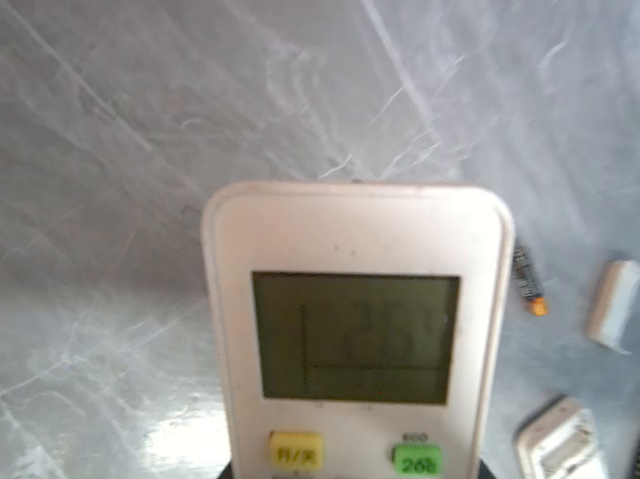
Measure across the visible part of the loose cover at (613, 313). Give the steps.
Physical size: about 5.9 cm
Edges: (602, 345), (633, 260)
Size in the image = sqrt((633 - 602)^2 + (345 - 260)^2) = 90 px
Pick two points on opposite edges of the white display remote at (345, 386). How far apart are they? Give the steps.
Physical size: about 5.3 cm
Edges: (222, 386), (489, 386)
Size in the image = 489 - 222 = 267 px
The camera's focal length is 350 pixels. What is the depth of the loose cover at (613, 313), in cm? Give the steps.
Depth = focal length * physical size / size in the image = 350 * 5.9 / 90 = 22.9 cm
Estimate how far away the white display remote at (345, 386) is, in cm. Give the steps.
Depth = focal length * physical size / size in the image = 350 * 5.3 / 267 = 6.9 cm
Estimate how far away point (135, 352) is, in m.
0.144
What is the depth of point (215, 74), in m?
0.142
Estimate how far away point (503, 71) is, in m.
0.194
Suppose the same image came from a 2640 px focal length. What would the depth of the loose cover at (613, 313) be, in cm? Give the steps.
Depth = focal length * physical size / size in the image = 2640 * 5.9 / 90 = 173.1 cm
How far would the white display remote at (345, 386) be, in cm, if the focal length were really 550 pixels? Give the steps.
Depth = focal length * physical size / size in the image = 550 * 5.3 / 267 = 10.9 cm
